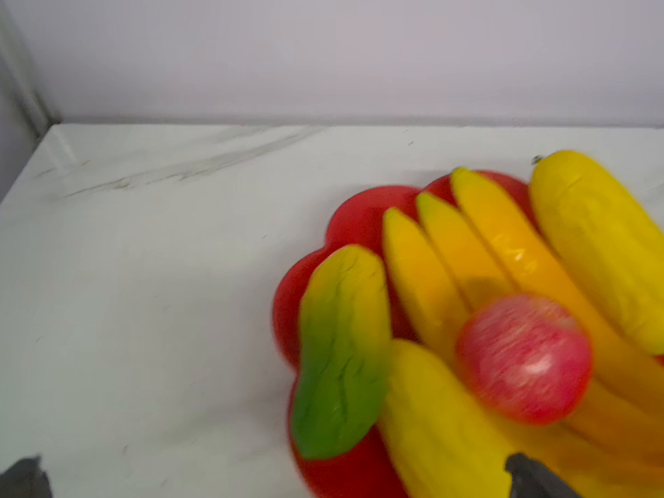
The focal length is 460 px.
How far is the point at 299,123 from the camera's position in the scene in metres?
0.509

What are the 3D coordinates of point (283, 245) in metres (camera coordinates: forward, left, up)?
(0.379, 0.042, 0.003)

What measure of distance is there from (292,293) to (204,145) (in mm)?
234

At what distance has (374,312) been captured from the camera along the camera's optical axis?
26.1cm

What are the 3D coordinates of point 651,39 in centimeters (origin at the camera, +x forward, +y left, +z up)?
(42.7, -27.5, 17.2)

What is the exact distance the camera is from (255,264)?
36.8 cm

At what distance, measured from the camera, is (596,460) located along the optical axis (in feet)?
0.789

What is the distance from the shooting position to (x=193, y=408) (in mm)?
303

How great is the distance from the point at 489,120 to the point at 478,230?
219 millimetres

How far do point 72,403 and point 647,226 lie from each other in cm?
37.0

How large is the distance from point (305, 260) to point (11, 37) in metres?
0.406

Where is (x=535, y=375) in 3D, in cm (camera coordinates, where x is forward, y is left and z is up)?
(23.1, -9.3, -5.5)

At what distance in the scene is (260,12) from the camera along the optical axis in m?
0.421

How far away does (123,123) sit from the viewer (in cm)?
52.4

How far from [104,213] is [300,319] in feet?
0.802

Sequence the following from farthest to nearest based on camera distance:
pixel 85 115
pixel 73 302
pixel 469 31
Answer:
pixel 85 115
pixel 469 31
pixel 73 302

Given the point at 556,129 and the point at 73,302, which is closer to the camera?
the point at 73,302

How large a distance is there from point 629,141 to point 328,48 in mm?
285

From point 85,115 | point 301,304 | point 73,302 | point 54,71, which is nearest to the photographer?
point 301,304

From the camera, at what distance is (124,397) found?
1.007 ft

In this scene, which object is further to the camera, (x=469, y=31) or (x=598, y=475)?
(x=469, y=31)

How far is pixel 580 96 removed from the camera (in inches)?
18.48

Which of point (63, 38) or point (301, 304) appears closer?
point (301, 304)
